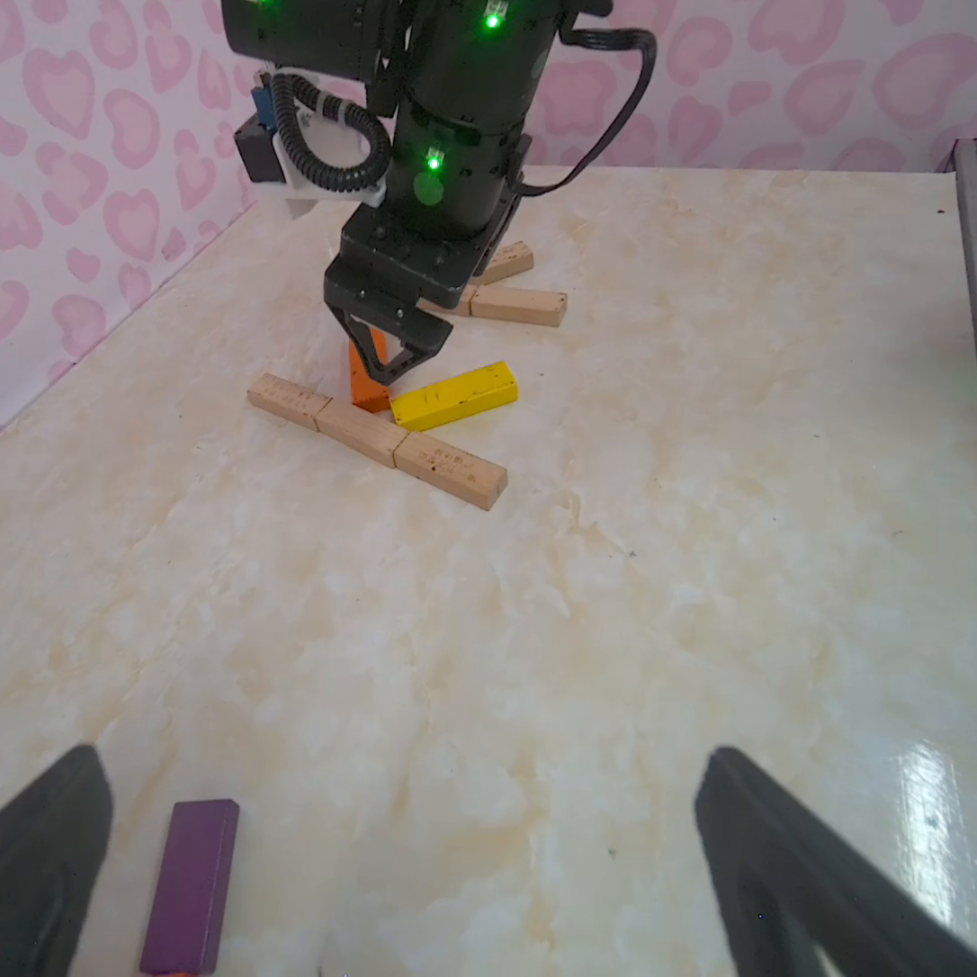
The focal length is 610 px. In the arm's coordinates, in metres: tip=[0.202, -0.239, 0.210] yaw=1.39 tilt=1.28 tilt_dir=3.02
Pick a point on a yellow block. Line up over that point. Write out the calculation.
Yellow block: at (484, 389)
Where the gripper would land: (512, 971)
Offset right in the picture ≈ 0.021 m (measured parallel to the ground, though from here the point appears left of the landing spot)
Offset up in the picture ≈ 0.302 m
Picture right, in the arm's axes = (cos(yaw), sin(yaw)) = (cos(1.39), sin(1.39)) = (0.180, 0.984)
Picture up, in the arm's axes = (-sin(yaw), cos(yaw)) = (-0.984, 0.180)
Move = offset right · picture right + offset up · picture up = 0.021 · (0.180, 0.984) + 0.302 · (-0.984, 0.180) = (-0.293, 0.075) m
New position = tip + move = (0.202, -0.239) + (-0.293, 0.075) = (-0.091, -0.164) m
Distance to move = √((-0.293)² + 0.075²) = 0.302 m
Lined up before moving (within 0.02 m)? 0.302 ≥ 0.02, so no
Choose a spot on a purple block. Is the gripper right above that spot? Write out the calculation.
Purple block: at (183, 929)
Where the gripper would land: (512, 971)
Offset right in the picture ≈ -0.137 m
Offset up in the picture ≈ 0.015 m
Picture right, in the arm's axes = (cos(yaw), sin(yaw)) = (cos(1.39), sin(1.39)) = (0.180, 0.984)
Picture up, in the arm's axes = (-sin(yaw), cos(yaw)) = (-0.984, 0.180)
Move = offset right · picture right + offset up · picture up = -0.137 · (0.180, 0.984) + 0.015 · (-0.984, 0.180) = (-0.039, -0.132) m
New position = tip + move = (0.202, -0.239) + (-0.039, -0.132) = (0.163, -0.371) m
Distance to move = √((-0.039)² + (-0.132)²) = 0.138 m
Lined up (within 0.02 m)? 0.138 ≥ 0.02, so no
